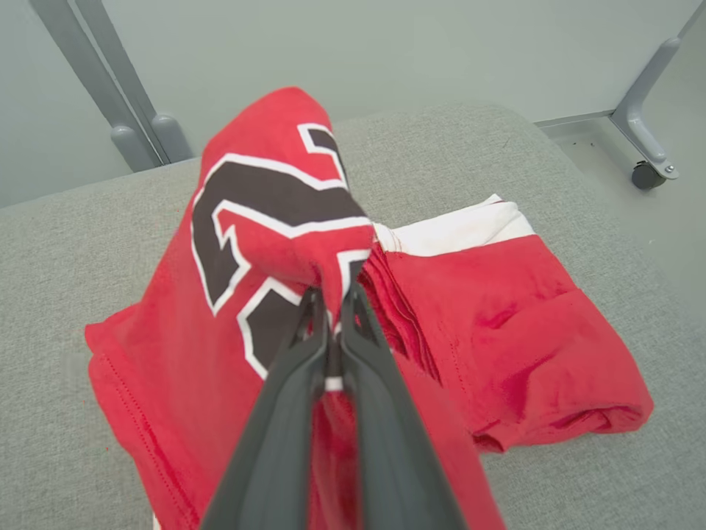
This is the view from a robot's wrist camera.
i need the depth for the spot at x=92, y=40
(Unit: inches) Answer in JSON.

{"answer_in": 17}

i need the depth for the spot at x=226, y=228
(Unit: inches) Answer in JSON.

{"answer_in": 4}

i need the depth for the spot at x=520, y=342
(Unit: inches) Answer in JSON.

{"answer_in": 9}

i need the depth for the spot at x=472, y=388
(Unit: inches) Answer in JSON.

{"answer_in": 8}

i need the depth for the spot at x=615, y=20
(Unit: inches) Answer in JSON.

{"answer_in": 28}

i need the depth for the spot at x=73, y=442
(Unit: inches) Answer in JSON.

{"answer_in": 8}

